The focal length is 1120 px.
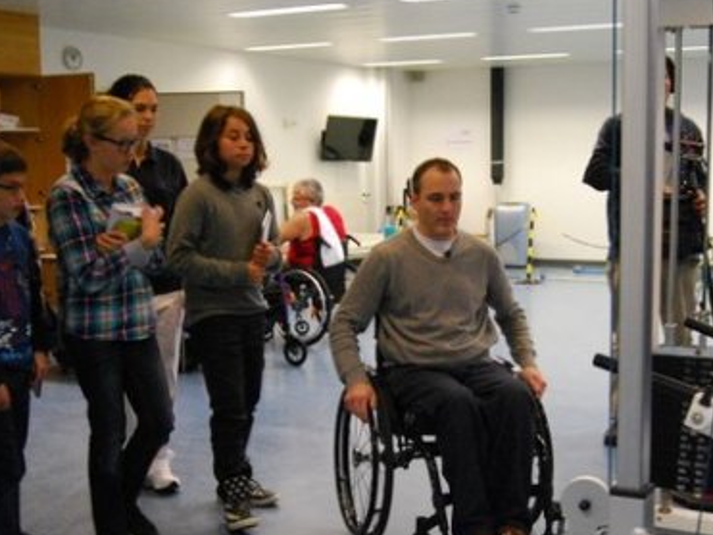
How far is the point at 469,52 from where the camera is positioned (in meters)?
13.0

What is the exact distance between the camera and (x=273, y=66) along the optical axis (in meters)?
13.5

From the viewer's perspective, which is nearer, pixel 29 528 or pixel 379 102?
pixel 29 528

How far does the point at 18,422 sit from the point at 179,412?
2357 millimetres

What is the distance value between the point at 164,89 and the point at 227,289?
8849 mm

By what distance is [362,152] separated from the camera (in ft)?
47.3

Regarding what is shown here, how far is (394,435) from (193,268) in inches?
31.1

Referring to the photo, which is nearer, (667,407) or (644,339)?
(644,339)

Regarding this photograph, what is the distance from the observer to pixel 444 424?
2978 mm

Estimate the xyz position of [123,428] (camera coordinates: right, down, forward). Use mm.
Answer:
(-652, 454, 3199)

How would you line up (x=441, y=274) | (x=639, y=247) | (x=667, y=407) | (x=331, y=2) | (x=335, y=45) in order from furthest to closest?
(x=335, y=45), (x=331, y=2), (x=441, y=274), (x=667, y=407), (x=639, y=247)

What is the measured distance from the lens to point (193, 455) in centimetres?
453

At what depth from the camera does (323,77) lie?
1426cm

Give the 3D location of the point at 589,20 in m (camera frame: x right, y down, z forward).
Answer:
(2.05, -2.17, 9.96)

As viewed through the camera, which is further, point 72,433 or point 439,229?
point 72,433

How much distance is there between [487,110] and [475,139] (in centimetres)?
41

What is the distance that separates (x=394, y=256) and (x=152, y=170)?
1.09 m

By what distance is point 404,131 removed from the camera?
15.8m

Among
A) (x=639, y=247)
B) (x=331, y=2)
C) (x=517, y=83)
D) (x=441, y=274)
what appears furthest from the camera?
(x=517, y=83)

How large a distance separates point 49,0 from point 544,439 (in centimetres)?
695

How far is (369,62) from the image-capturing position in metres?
14.3

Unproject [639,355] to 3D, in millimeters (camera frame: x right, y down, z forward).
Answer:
(323, 99, 1260)

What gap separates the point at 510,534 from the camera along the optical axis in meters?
3.03
